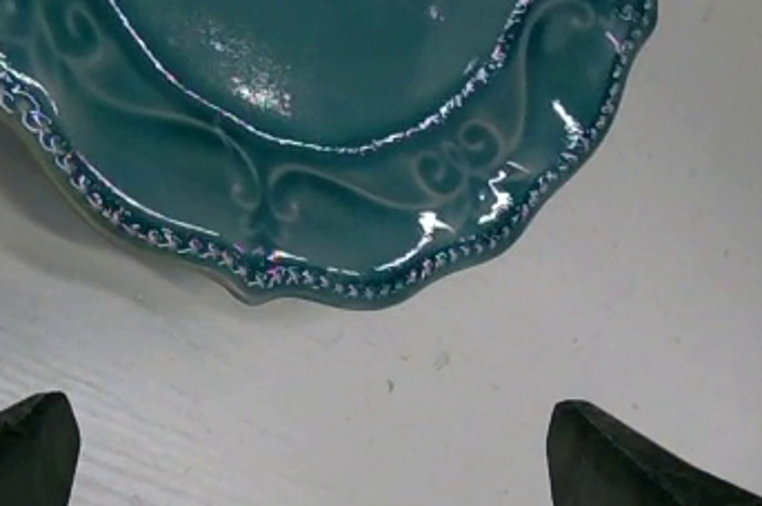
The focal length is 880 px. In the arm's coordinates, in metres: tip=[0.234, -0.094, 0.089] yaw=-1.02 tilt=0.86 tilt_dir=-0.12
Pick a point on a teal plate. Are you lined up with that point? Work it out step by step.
Teal plate: at (292, 1)
Going straight down, the gripper lands at: (139, 328)
Error right in the picture ≈ 0.038 m
Error up in the picture ≈ 0.075 m
Picture right, in the arm's axes = (cos(yaw), sin(yaw)) = (cos(-1.02), sin(-1.02)) = (0.523, -0.852)
Picture up, in the arm's axes = (-sin(yaw), cos(yaw)) = (0.852, 0.523)
Move = error right × picture right + error up × picture up = 0.038 × (0.523, -0.852) + 0.075 × (0.852, 0.523) = (0.084, 0.007) m
Target = tip + move = (0.234, -0.094) + (0.084, 0.007) = (0.318, -0.087) m
Distance to move = √(0.084² + 0.007²) = 0.084 m
Lined up (within 0.02 m)? 0.084 ≥ 0.02, so no
